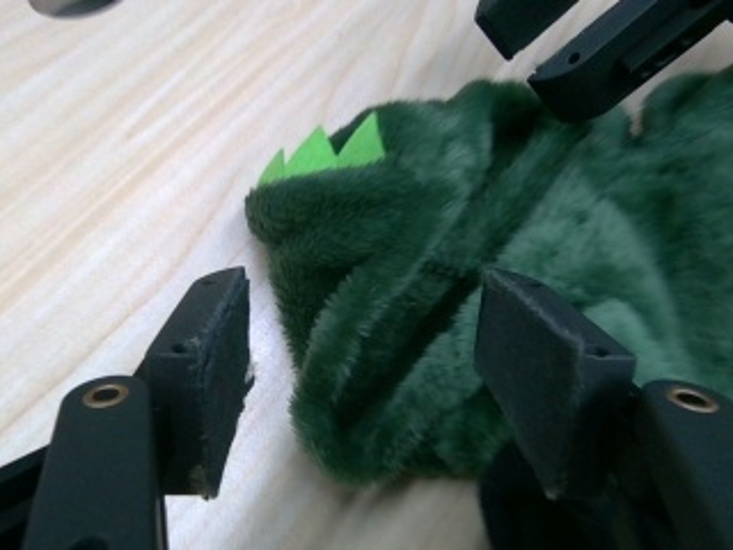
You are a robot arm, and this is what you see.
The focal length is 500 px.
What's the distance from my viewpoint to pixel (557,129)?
Approx. 6 inches.

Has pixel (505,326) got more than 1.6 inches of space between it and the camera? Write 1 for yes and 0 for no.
1

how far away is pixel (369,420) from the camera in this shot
Approx. 5 inches.

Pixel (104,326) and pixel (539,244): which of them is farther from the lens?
Pixel (104,326).

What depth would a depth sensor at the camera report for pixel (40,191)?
Approx. 7 inches.

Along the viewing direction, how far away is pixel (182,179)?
Approx. 7 inches.

